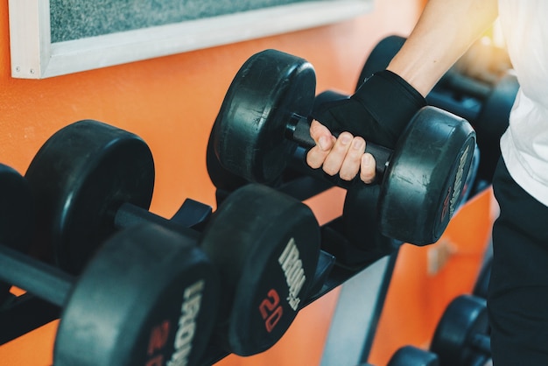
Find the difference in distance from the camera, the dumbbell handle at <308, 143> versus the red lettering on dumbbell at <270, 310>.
18.0 centimetres

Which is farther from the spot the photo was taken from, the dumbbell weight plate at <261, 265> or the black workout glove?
the black workout glove

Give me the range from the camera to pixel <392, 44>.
144.8 centimetres

